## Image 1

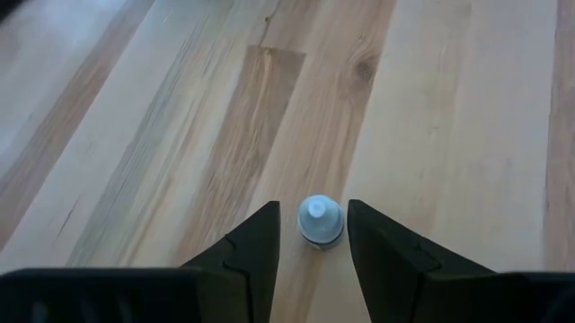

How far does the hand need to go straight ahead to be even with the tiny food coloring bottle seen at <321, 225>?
Roughly 0.7 centimeters ahead of the tips.

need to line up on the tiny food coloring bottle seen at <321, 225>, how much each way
I'd say 0.3 centimeters right and 0.9 centimeters down.

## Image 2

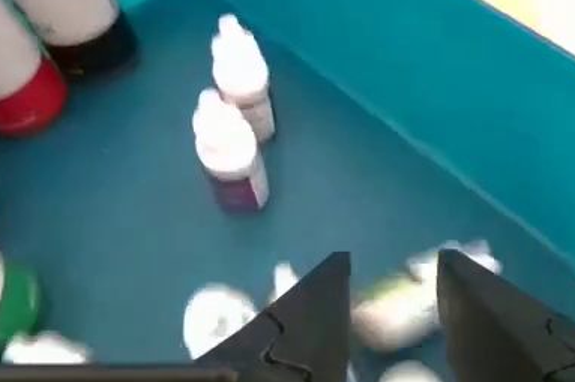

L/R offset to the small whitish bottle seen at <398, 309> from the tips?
It's 0.3 centimeters right.

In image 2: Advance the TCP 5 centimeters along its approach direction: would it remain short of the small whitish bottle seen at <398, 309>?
nope

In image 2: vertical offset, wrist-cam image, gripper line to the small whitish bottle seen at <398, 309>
Roughly 2.4 centimeters down.

